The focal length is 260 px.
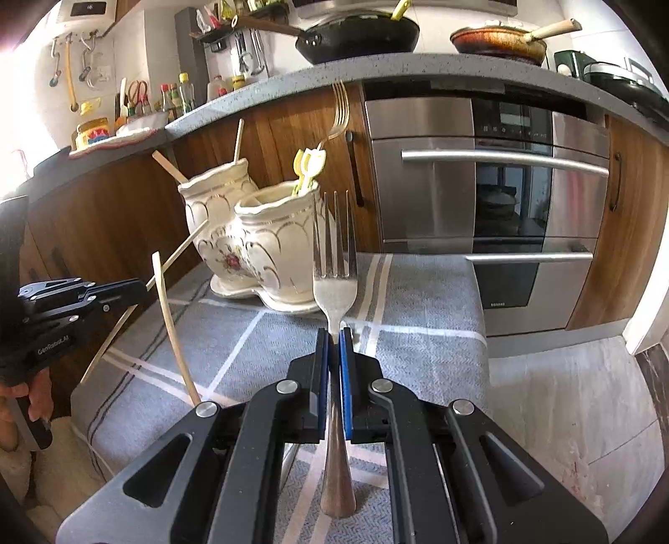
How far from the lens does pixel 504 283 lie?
1.707 ft

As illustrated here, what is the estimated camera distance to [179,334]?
261 millimetres

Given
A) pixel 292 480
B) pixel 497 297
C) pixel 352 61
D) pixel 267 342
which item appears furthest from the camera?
pixel 497 297

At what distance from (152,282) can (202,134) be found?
0.461m

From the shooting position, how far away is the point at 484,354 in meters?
0.177

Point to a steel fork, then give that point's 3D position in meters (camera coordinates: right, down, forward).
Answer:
(335, 268), at (0.002, -0.003, 0.143)

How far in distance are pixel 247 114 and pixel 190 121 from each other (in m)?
0.137

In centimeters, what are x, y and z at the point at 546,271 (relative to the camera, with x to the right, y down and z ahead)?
(52.8, -0.7, 46.8)

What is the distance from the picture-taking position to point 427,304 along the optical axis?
234mm

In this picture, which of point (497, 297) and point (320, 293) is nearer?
point (320, 293)

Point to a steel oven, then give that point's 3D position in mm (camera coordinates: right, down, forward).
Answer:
[494,201], at (328, -148, 431)

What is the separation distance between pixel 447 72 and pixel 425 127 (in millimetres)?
119

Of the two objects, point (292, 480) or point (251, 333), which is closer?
point (292, 480)

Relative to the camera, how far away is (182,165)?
0.521 meters

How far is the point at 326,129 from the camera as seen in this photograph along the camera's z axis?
1.405 feet

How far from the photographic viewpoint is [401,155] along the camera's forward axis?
427 mm

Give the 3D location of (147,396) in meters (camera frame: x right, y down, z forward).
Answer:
(-0.181, 0.120, 0.184)

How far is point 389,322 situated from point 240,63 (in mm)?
1128

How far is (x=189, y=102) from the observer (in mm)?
649
